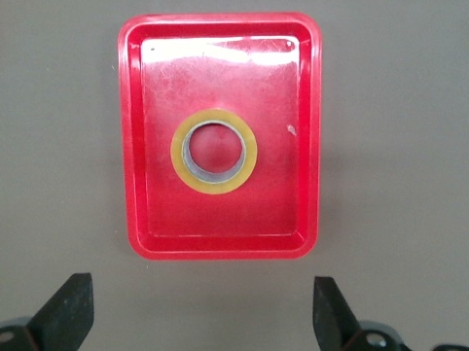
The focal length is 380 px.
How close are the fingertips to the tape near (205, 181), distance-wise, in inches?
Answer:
About 12.9 in
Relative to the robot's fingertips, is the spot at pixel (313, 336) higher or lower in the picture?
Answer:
Lower
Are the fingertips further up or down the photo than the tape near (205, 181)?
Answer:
Down
